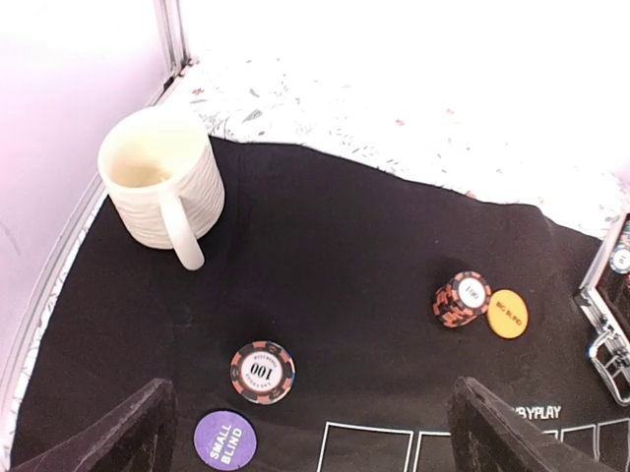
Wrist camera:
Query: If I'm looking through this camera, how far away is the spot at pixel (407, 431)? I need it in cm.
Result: around 22.7 centimetres
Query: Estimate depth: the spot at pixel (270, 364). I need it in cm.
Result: around 20.2 centimetres
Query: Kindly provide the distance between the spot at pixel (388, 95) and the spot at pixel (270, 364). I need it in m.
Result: around 0.368 metres
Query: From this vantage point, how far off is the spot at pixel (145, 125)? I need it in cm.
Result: around 25.1 centimetres
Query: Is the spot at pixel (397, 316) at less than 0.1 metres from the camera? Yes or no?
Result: no
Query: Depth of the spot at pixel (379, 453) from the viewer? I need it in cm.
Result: around 21.7 centimetres
